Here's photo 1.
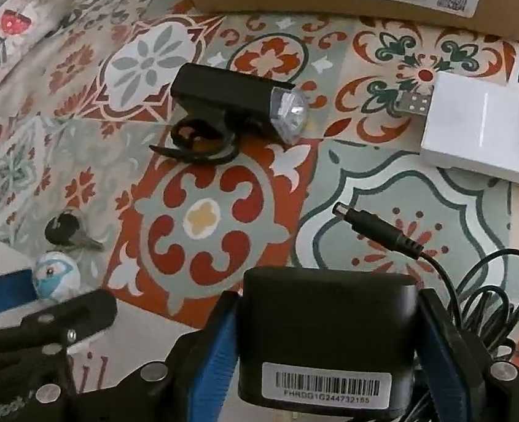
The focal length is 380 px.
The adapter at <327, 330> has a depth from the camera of 10.0 cm.
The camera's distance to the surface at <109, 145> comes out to 22.4 cm.
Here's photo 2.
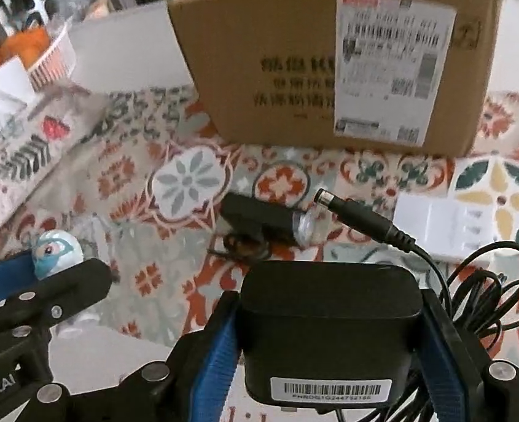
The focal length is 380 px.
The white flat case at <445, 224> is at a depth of 24.4 cm.
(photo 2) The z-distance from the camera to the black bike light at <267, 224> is 27.3 cm.
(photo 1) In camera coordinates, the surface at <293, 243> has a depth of 16.4 cm.
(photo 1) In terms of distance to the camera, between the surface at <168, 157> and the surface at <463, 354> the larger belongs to the surface at <168, 157>.
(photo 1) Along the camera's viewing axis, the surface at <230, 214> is 17.9 cm out.
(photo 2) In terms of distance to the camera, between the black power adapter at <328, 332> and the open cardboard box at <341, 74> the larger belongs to the open cardboard box.
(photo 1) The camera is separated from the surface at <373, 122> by 17.5 cm.
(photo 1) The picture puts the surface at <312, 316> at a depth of 10.2 cm.
